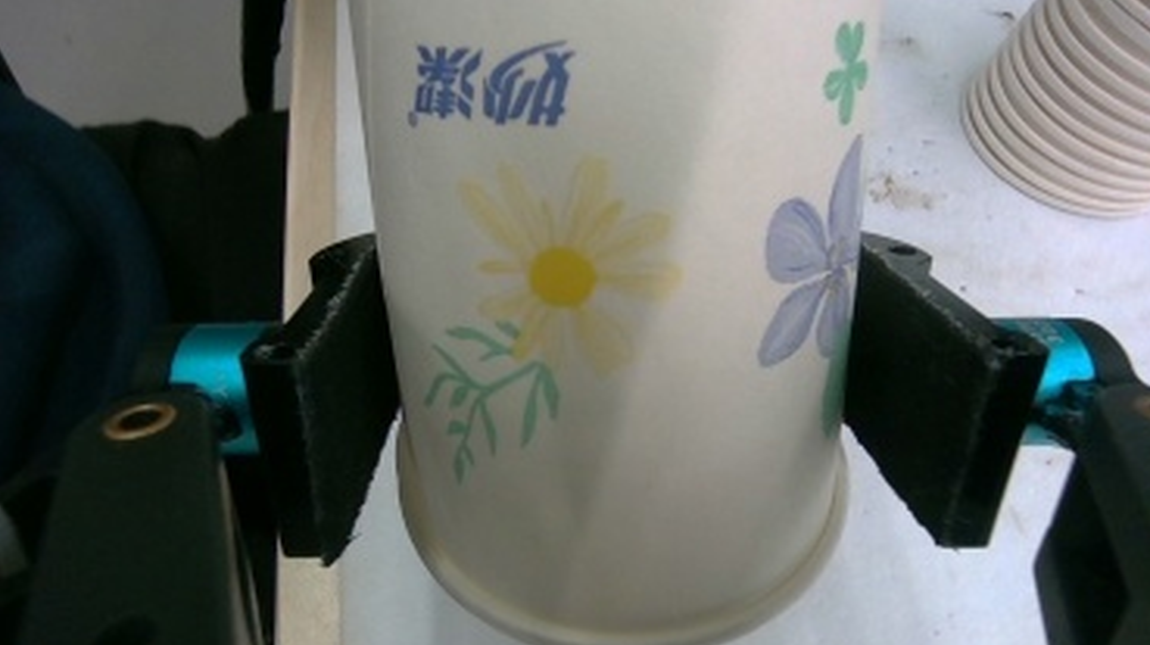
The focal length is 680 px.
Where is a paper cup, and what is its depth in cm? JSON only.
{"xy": [615, 88], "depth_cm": 6.7}
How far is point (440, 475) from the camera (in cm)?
9.1
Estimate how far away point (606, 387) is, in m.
0.078
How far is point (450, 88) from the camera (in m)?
0.071
